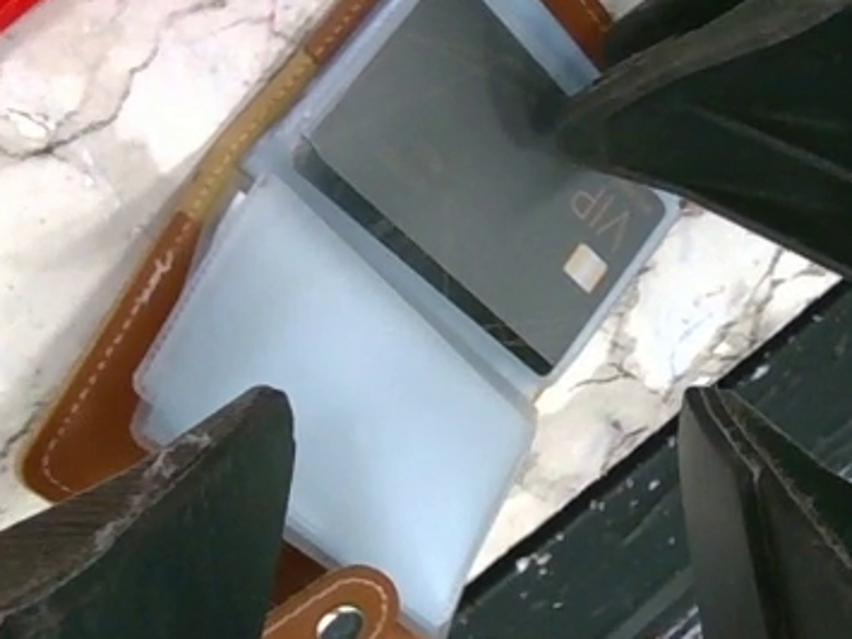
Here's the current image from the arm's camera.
Tell me the distance from the viewpoint to the dark grey credit card.
about 24 cm
will need to grip the dark grey credit card, how wide is it
about 5 cm
